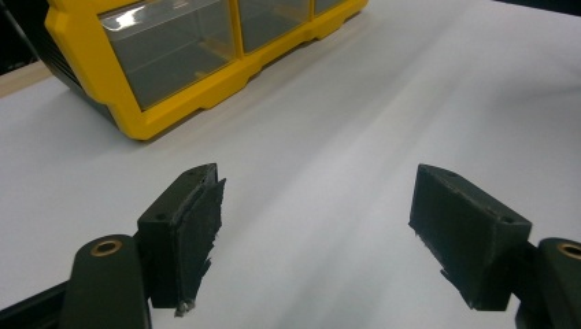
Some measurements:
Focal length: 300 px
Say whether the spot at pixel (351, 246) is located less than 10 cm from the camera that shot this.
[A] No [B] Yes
A
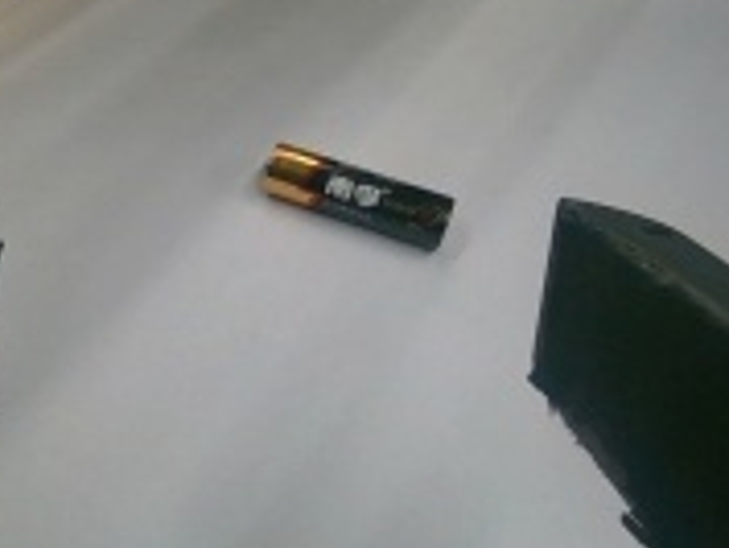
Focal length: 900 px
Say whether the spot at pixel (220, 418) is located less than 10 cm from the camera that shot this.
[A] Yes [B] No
B
